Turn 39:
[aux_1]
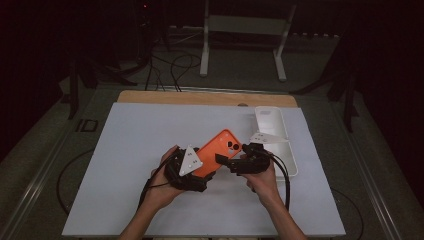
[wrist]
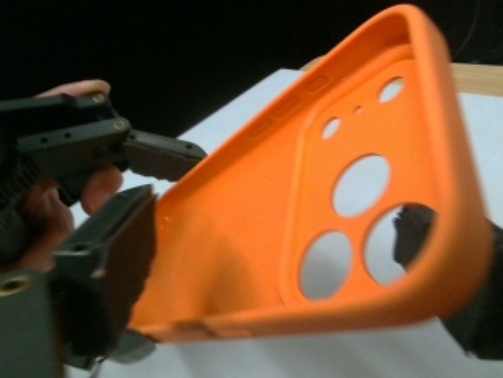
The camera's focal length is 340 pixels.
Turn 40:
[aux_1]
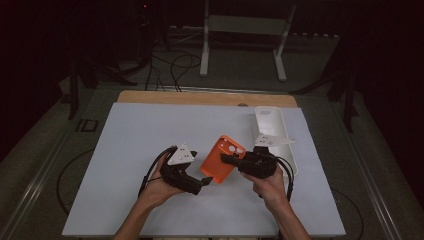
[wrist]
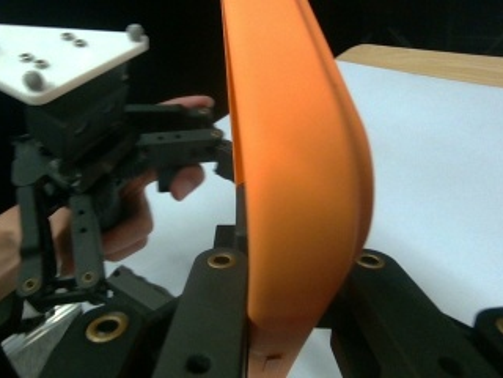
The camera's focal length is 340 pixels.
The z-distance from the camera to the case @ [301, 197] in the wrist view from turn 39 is 80 mm.
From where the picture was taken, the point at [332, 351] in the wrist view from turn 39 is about 219 mm away.
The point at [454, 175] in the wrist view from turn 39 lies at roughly 45 mm from the camera.
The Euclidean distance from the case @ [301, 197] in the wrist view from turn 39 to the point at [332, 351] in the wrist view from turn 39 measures 176 mm.
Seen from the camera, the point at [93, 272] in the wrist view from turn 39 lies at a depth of 74 mm.
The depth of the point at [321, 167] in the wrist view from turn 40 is 48 mm.
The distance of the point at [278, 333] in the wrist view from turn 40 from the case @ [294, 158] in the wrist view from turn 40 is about 37 mm.
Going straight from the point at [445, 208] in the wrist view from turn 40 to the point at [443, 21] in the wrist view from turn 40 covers 1343 mm.
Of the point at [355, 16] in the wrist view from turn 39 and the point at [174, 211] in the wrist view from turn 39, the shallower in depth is the point at [174, 211] in the wrist view from turn 39.
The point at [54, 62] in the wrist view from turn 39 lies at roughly 871 mm from the camera.
